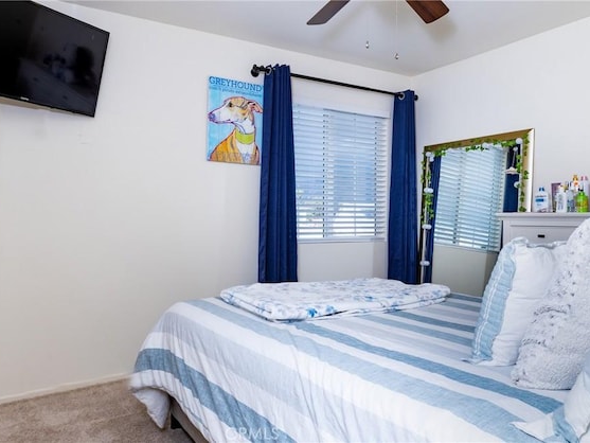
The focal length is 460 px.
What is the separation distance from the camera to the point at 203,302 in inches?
85.1

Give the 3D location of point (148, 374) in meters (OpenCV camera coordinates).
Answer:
(-0.66, 0.70, 2.06)

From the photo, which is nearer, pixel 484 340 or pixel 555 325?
pixel 555 325

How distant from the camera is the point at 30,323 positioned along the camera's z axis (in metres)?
2.70

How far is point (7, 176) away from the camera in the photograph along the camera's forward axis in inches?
103

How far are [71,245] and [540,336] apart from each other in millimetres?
2617

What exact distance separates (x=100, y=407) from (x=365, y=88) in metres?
3.12

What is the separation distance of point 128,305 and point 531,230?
8.98ft

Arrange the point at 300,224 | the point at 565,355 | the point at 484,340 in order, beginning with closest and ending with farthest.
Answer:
the point at 565,355, the point at 484,340, the point at 300,224

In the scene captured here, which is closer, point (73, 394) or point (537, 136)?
point (73, 394)

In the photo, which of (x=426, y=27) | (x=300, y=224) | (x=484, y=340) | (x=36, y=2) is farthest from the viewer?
(x=300, y=224)

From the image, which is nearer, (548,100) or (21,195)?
(21,195)

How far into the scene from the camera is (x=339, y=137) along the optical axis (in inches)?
155

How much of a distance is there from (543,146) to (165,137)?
2.66 m

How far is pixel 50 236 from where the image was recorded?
2.76 meters

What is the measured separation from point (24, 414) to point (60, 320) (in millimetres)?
564

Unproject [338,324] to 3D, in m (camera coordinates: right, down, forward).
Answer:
(0.17, 0.40, 1.79)

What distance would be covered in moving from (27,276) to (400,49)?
122 inches

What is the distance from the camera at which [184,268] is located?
3221 millimetres

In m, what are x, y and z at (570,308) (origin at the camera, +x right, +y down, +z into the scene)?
(0.67, 0.21, 1.12)

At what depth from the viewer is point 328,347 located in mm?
1462

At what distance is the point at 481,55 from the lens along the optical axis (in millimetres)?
3670

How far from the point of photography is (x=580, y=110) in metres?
3.05
